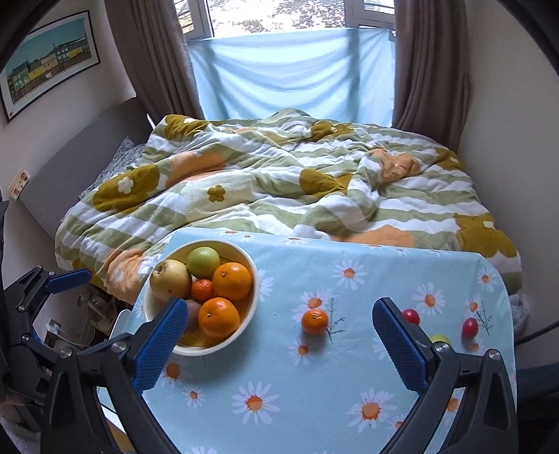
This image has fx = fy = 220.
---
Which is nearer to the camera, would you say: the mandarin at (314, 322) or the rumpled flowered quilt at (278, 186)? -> the mandarin
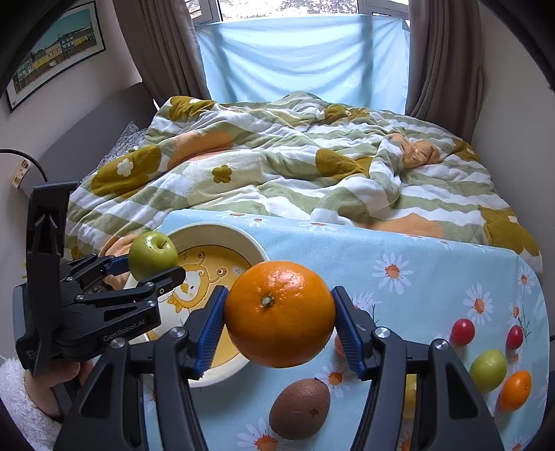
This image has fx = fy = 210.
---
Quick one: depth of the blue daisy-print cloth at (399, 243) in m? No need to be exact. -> about 0.25 m
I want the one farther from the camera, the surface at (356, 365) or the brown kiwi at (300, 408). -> the brown kiwi at (300, 408)
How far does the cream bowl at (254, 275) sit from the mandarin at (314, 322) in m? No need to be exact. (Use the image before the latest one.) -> about 0.11 m
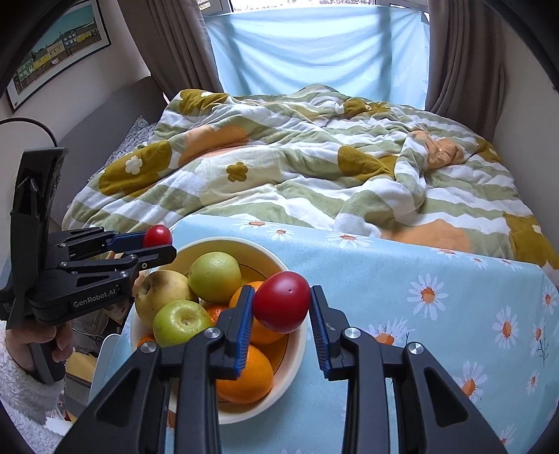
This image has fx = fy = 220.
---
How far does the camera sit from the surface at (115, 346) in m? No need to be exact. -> about 0.19 m
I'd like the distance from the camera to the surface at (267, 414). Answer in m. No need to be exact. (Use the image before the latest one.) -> about 0.16 m
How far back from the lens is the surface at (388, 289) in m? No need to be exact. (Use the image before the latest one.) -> about 0.22 m
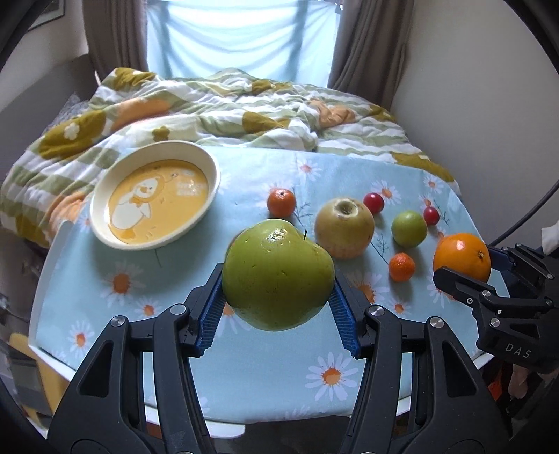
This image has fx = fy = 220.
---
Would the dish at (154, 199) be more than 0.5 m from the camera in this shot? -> nope
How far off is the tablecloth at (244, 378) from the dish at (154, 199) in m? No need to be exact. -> about 0.25 m
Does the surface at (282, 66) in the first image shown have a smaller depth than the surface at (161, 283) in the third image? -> nope
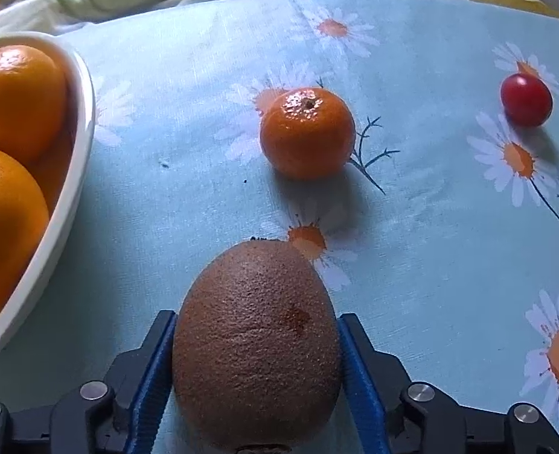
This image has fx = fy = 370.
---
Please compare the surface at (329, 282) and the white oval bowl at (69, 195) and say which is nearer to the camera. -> the white oval bowl at (69, 195)
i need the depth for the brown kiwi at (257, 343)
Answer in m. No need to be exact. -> about 0.09 m
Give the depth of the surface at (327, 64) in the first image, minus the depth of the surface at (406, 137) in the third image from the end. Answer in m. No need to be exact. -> 0.52 m
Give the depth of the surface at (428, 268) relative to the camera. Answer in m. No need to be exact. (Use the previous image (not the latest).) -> about 0.25 m
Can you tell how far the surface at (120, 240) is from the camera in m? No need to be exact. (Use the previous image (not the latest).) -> about 0.22 m
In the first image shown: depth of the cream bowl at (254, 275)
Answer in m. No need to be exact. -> about 0.31 m
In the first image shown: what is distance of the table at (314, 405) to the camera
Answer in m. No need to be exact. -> about 0.21 m
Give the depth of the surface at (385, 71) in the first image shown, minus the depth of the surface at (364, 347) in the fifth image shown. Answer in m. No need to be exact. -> 0.91 m
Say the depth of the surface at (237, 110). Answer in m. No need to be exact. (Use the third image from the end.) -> about 0.66 m
